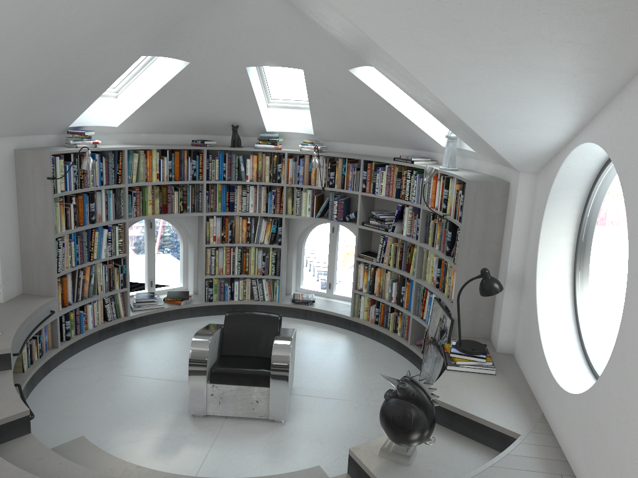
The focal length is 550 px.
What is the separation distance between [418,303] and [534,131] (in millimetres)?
2684

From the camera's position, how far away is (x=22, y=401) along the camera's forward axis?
3923 mm

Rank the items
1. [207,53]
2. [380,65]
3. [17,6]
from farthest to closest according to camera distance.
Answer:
[207,53], [380,65], [17,6]

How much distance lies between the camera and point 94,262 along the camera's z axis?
5657 mm

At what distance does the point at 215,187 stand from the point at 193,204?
0.33m

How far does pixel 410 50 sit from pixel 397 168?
328 centimetres

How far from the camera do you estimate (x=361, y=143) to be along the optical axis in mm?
6454

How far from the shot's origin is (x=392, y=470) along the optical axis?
3.23 m

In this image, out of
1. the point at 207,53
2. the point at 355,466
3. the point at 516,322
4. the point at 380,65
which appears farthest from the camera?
the point at 207,53

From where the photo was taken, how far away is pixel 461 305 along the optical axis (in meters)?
4.73

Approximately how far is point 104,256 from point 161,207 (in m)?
0.85

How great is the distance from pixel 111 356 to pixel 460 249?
3.59 m

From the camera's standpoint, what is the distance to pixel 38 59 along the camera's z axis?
369 cm

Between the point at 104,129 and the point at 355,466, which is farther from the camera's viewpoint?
the point at 104,129

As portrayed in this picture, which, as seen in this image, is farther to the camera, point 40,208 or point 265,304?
point 265,304

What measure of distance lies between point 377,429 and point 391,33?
130 inches

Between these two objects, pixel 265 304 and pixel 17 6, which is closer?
pixel 17 6

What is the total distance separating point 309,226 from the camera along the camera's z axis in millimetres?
7042

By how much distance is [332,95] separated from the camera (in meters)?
5.66

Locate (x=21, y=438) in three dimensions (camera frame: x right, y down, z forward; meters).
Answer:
(-1.95, 1.42, 3.62)

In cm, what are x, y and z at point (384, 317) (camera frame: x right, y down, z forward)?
(73, 107, 622)

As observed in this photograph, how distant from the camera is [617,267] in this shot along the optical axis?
1689 centimetres

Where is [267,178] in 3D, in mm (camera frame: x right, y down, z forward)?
(-608, -522, 6529)
